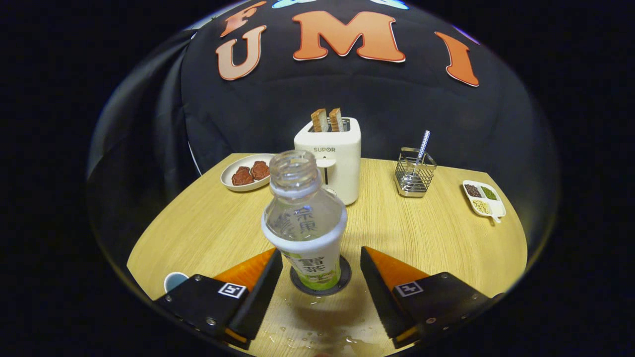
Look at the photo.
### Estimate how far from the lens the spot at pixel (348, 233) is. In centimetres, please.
27.9 centimetres.

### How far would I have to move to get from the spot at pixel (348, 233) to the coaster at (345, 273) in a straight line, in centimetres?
9.0 centimetres.

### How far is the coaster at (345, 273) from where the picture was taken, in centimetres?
20.4 centimetres.

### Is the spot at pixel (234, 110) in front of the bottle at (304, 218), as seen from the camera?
No.

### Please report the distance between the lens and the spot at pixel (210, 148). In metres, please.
0.785 metres.

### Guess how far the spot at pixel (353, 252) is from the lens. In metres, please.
0.243 metres.

